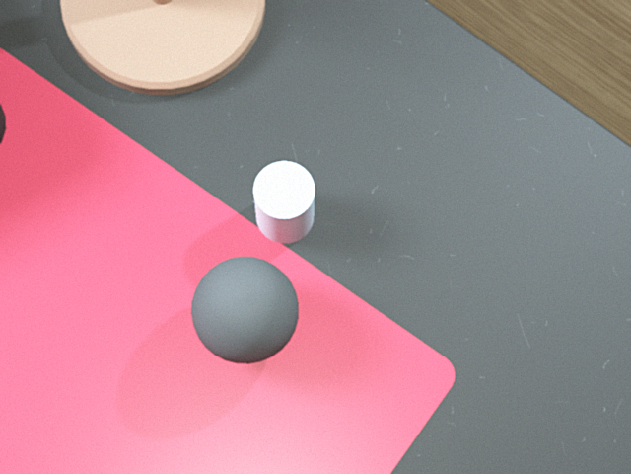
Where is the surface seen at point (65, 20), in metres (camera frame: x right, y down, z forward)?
(-0.144, -0.125, 0.782)

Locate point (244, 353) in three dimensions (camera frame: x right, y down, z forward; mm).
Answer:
(-37, 59, 694)

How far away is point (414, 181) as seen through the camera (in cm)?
76.7

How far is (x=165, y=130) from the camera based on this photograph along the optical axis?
77.5cm

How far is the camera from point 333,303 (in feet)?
2.44

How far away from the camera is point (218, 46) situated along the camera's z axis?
2.546 ft

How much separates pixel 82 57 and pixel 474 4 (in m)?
1.09

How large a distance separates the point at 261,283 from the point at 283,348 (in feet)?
0.13

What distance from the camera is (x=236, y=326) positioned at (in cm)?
68.5

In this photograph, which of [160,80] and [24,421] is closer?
[24,421]

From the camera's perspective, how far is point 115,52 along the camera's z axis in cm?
77.4

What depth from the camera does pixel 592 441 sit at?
2.368ft

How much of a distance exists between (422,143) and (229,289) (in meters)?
0.16

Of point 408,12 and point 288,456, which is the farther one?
point 408,12

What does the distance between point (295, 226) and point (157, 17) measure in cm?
15.4

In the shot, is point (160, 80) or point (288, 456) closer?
point (288, 456)

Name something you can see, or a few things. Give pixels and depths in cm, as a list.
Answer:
- cylinder (284, 201): 71.6 cm

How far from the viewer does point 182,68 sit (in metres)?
0.77
